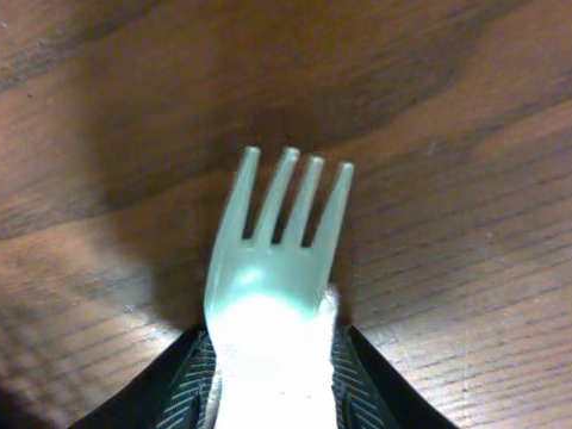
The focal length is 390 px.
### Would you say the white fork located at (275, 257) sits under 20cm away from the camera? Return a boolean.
true

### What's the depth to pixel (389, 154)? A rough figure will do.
approximately 8cm

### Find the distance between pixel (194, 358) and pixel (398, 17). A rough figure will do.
approximately 8cm

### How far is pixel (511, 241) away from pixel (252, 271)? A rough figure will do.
approximately 6cm

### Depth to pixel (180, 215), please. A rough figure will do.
approximately 8cm

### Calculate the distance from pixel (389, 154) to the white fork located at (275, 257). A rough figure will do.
approximately 3cm

